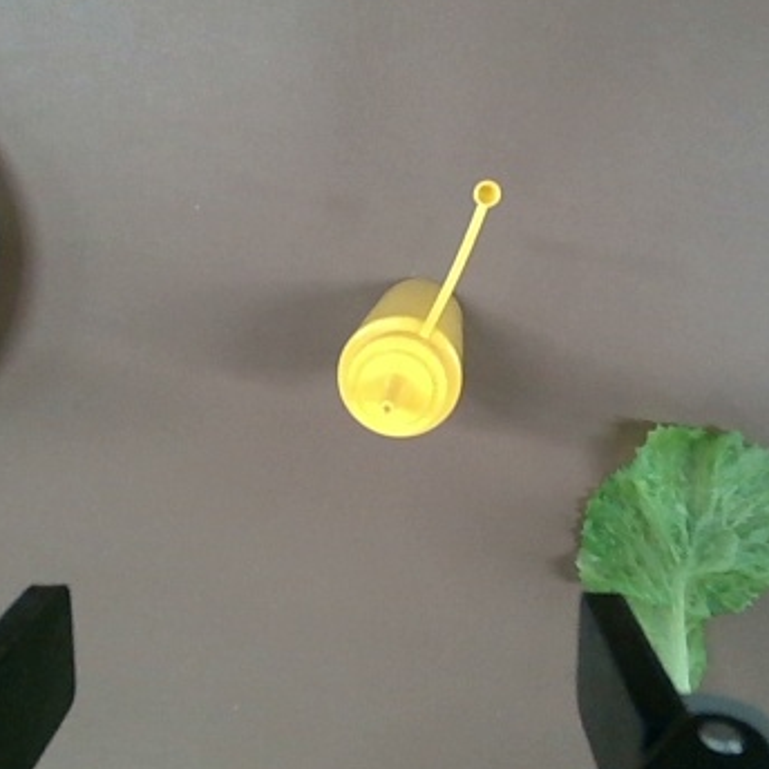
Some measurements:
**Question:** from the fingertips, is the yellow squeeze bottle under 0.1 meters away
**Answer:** No.

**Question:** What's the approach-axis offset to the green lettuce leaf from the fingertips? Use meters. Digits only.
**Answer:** 0.277

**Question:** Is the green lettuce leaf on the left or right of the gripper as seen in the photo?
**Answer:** right

